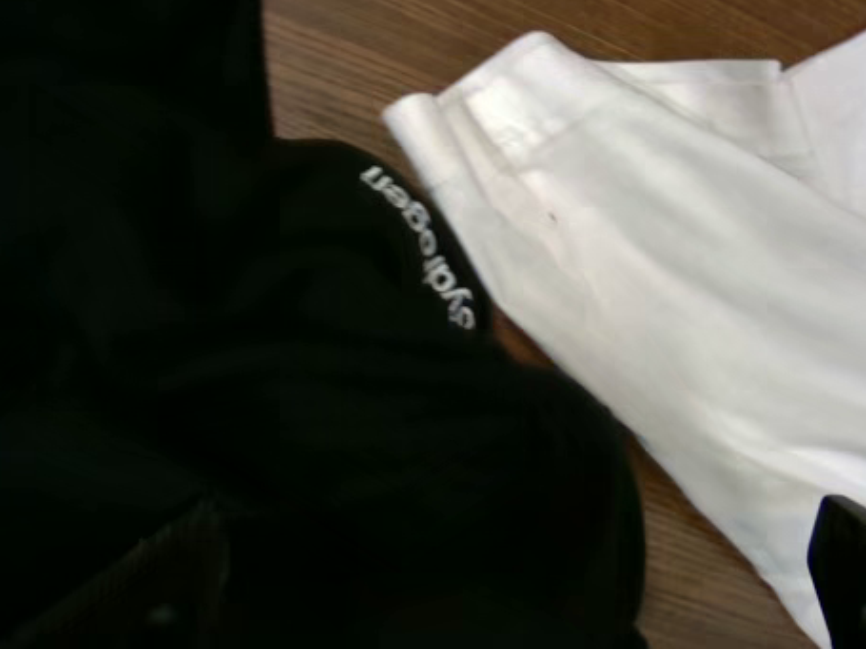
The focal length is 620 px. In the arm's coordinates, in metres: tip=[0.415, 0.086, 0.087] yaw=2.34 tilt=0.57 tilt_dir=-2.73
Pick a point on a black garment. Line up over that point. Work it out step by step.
Black garment: at (191, 343)
Where the gripper would land: (463, 456)
Offset right in the image ~ -0.066 m
Offset up in the image ~ 0.029 m
Image right, in the arm's axes = (cos(yaw), sin(yaw)) = (cos(2.34), sin(2.34)) = (-0.696, 0.718)
Image up, in the arm's axes = (-sin(yaw), cos(yaw)) = (-0.718, -0.696)
Move = offset right * image right + offset up * image up = -0.066 * (-0.696, 0.718) + 0.029 * (-0.718, -0.696) = (0.025, -0.068) m
Goal = tip + move = (0.415, 0.086) + (0.025, -0.068) = (0.440, 0.018) m
Distance to move = sqrt(0.025**2 + (-0.068)**2) = 0.072 m
Lined up already (within 0.02 m)? 0.072 >= 0.02, so no
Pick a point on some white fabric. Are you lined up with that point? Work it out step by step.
White fabric: at (804, 250)
Where the gripper would land: (463, 456)
Offset right in the image ~ 0.129 m
Offset up in the image ~ 0.066 m
Image right, in the arm's axes = (cos(yaw), sin(yaw)) = (cos(2.34), sin(2.34)) = (-0.696, 0.718)
Image up, in the arm's axes = (-sin(yaw), cos(yaw)) = (-0.718, -0.696)
Move = offset right * image right + offset up * image up = 0.129 * (-0.696, 0.718) + 0.066 * (-0.718, -0.696) = (-0.137, 0.047) m
Goal = tip + move = (0.415, 0.086) + (-0.137, 0.047) = (0.278, 0.133) m
Distance to move = sqrt((-0.137)**2 + 0.047**2) = 0.145 m
Lined up (within 0.02 m)? 0.145 >= 0.02, so no
